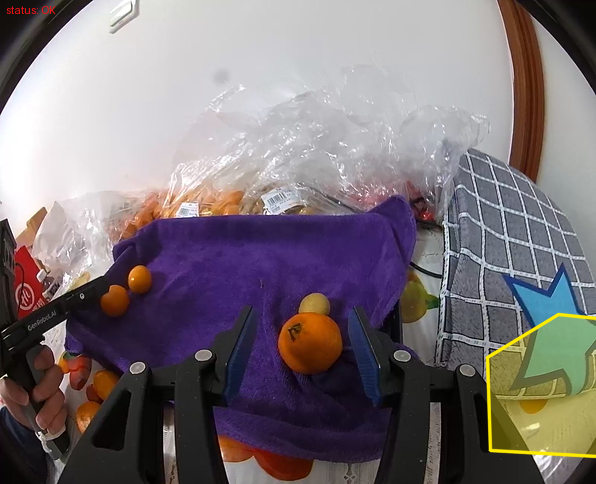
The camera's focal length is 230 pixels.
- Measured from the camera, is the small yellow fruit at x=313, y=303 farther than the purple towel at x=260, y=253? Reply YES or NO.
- NO.
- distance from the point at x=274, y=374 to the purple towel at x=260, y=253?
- 14.2 centimeters.
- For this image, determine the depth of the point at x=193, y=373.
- 6.3 centimeters.
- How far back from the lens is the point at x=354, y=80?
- 16.7 centimeters.
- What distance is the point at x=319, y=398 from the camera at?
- 12.6 centimeters.
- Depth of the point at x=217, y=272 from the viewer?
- 24.1 centimeters.
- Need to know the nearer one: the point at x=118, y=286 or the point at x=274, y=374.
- The point at x=274, y=374.
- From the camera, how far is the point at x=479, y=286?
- 15.7 centimeters.
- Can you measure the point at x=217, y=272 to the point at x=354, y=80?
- 24.5 centimeters.
